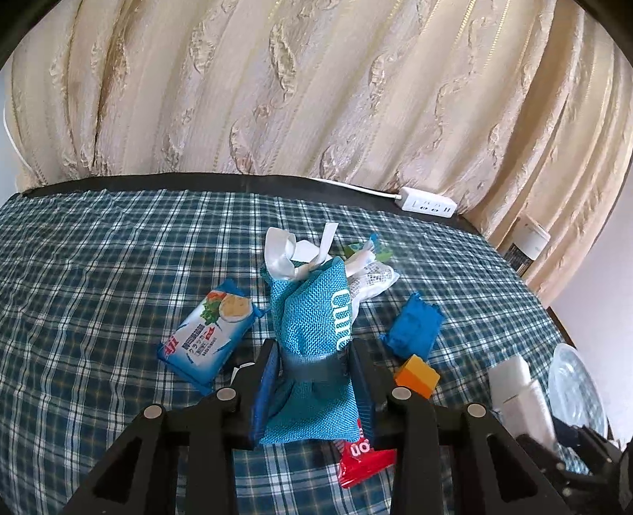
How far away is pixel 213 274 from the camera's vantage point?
0.240m

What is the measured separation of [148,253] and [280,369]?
22.0 cm

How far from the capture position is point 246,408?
0.215 ft

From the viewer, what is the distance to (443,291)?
323mm

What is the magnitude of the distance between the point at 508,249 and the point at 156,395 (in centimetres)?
88.4

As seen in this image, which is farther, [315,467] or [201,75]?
[201,75]

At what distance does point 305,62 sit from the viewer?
0.312 metres

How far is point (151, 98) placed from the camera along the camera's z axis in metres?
0.276

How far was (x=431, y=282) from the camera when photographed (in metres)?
0.334

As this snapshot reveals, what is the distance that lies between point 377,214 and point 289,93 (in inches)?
10.40

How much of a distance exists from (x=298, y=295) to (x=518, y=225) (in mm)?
809

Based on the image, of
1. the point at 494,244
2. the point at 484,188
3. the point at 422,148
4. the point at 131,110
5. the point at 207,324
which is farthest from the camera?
the point at 494,244

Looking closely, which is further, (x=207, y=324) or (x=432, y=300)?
(x=432, y=300)

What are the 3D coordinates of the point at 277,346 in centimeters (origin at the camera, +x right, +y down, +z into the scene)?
(-1.8, 3.9, 10.7)

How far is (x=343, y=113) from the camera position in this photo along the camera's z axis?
38.8cm

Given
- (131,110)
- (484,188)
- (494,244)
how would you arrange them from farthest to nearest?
1. (494,244)
2. (484,188)
3. (131,110)

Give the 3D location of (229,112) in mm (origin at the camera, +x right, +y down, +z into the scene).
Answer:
(-140, -238, 349)

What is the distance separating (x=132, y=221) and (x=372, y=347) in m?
0.325

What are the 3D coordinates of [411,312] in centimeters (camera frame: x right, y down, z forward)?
(9.6, 5.4, 24.0)

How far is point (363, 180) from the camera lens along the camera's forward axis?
1.657 ft

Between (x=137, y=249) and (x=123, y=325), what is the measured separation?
105 mm

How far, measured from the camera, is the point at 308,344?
102 millimetres

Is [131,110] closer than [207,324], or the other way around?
[207,324]
